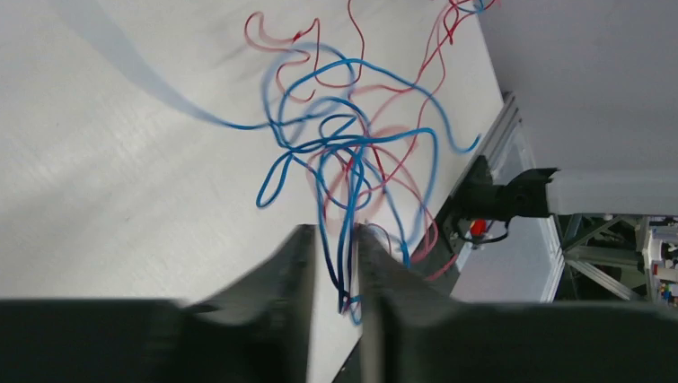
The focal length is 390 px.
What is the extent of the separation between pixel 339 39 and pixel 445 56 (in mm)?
253

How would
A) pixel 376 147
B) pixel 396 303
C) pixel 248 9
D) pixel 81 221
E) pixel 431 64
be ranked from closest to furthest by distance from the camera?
pixel 396 303 → pixel 81 221 → pixel 248 9 → pixel 376 147 → pixel 431 64

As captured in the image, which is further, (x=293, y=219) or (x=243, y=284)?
(x=293, y=219)

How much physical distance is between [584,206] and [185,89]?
0.54 metres

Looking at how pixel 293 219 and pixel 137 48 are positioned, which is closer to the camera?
pixel 137 48

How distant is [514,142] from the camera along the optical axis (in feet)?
2.77

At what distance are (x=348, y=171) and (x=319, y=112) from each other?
84 millimetres

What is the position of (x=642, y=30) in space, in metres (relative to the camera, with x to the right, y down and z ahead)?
(0.511, -0.271, 0.634)

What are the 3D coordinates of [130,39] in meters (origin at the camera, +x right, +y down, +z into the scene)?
(-0.171, -0.125, 0.312)

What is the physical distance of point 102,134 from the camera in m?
0.30

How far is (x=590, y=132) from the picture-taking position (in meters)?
0.80

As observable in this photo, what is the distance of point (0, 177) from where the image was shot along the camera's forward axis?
0.26 meters

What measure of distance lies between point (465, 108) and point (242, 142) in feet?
1.52

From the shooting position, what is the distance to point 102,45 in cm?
29.8

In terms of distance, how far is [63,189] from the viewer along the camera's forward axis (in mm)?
282

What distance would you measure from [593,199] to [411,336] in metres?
0.60

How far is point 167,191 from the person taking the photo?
33.5cm

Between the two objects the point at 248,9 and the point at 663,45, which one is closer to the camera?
the point at 248,9

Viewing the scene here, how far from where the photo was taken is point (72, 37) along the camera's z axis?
284 millimetres

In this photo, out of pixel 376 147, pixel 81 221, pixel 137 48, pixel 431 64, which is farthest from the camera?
pixel 431 64

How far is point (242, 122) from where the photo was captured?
0.38m

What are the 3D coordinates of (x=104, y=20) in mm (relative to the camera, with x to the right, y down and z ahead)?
(-185, -135, 299)

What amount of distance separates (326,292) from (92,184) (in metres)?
0.28
